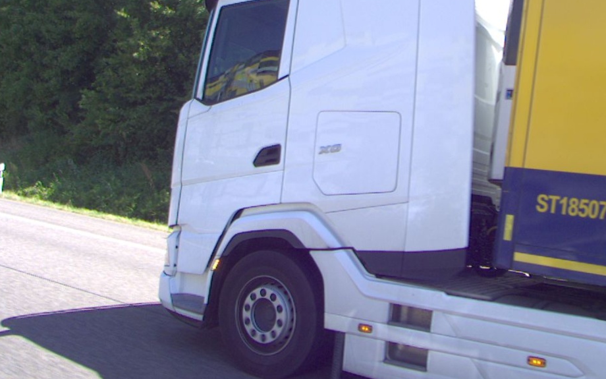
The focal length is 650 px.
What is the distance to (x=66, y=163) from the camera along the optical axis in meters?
26.7

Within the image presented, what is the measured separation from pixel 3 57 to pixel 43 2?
10.4 feet

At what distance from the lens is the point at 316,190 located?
4.92m

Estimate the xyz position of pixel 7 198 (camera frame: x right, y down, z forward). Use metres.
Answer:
(-9.29, 0.29, 21.63)

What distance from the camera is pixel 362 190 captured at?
468 cm

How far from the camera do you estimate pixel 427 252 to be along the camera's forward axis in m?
4.32

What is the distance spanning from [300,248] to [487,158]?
1.59m

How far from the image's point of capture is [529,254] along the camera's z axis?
12.9ft

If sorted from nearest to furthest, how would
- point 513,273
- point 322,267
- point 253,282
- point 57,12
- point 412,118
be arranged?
point 513,273, point 412,118, point 322,267, point 253,282, point 57,12

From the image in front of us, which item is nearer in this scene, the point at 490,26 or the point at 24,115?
the point at 490,26

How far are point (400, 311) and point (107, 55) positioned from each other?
26.7 m

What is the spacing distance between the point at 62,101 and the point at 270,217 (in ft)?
84.0

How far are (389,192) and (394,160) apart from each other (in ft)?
0.72

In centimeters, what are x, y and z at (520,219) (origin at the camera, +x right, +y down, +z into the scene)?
(137, 19, 399)

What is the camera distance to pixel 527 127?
3988mm

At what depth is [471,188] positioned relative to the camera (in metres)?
4.18

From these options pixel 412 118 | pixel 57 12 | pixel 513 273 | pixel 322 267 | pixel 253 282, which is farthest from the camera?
pixel 57 12

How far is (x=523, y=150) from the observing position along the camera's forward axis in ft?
13.1

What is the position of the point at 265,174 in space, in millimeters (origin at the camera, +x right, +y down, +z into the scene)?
(-282, -118, 5256)

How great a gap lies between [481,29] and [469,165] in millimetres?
865

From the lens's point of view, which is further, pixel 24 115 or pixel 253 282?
pixel 24 115

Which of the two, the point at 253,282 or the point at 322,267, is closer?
the point at 322,267

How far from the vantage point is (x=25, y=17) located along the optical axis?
1205 inches
